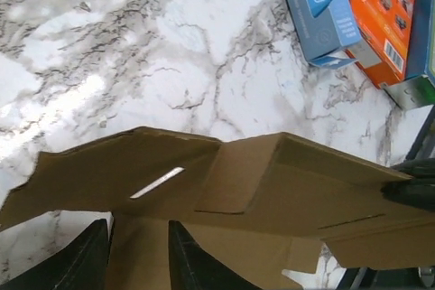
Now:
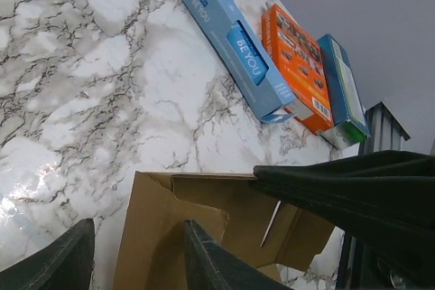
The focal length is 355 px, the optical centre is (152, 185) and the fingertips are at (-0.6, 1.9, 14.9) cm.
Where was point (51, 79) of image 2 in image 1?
out of view
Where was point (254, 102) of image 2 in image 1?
[307, 39]
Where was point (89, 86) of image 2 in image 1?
out of view
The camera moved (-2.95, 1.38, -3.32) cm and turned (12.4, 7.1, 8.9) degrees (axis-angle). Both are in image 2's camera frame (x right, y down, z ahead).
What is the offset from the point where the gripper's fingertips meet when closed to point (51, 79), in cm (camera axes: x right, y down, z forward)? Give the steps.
In image 1: out of view, so can't triangulate
Depth by eye ~ 23.5 cm
Right of the camera = (x - centre x) * depth / focal length = (51 - 152) * 23.5 / 355 = -6.7 cm
Down from the camera = (y - centre y) * depth / focal length = (79 - 185) * 23.5 / 355 = -7.0 cm
From the fingertips = (right, down, depth) - fingertips = (-6.7, -7.0, 23.5) - (-0.6, 1.9, 14.9) = (-6.1, -8.9, 8.6) cm
Between the fingers? no
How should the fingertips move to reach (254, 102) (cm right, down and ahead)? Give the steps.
In image 1: (307, 39)
Lens distortion: small
Corrected for the turn = (307, 39) rotated by (-12.4, -7.1, -8.9) degrees = (233, 110)
Shift in x = 233 - 254 = -21 px
Pixels from centre = 233 - 152 = 81 px
Depth = (focal length * move right - pixels from centre * move ahead) / shift = (355 * (-2.95) - 81 * (-3.32)) / (-21) = (-1047.25 - (-268.92)) / (-21) = -778.33 / (-21) = 37.1 cm
Right of the camera = (x - centre x) * depth / focal length = (254 - 152) * 37.1 / 355 = 10.7 cm
Down from the camera = (y - centre y) * depth / focal length = (102 - 185) * 37.1 / 355 = -8.7 cm
From the fingertips = (right, down, depth) - fingertips = (10.7, -8.7, 37.1) - (-0.6, 1.9, 14.9) = (11.3, -10.6, 22.2) cm
Between the fingers? no
